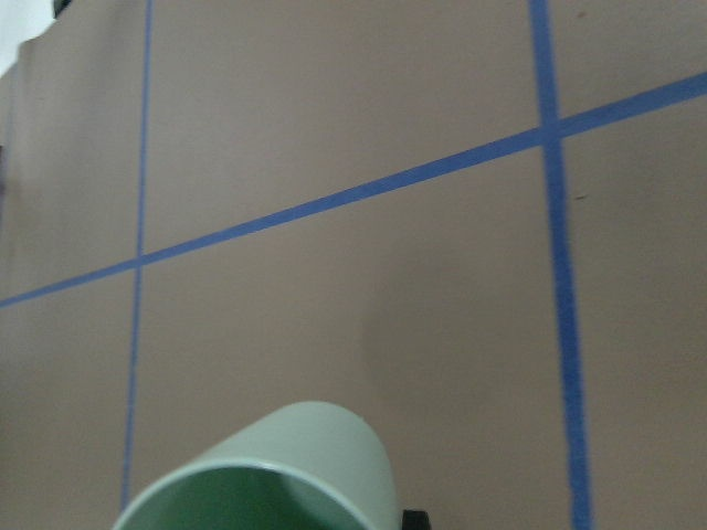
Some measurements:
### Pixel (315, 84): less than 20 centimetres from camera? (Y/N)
N.

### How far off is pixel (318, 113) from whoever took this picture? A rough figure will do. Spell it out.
Thirty-eight centimetres.

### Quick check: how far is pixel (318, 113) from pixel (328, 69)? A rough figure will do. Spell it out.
Three centimetres.

